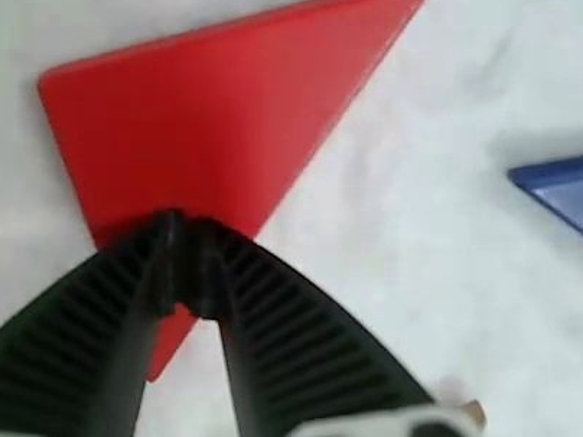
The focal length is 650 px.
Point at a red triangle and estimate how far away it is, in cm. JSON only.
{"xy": [201, 121], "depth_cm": 13.6}
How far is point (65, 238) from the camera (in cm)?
14.7
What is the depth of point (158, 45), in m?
0.13
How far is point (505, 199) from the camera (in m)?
0.14
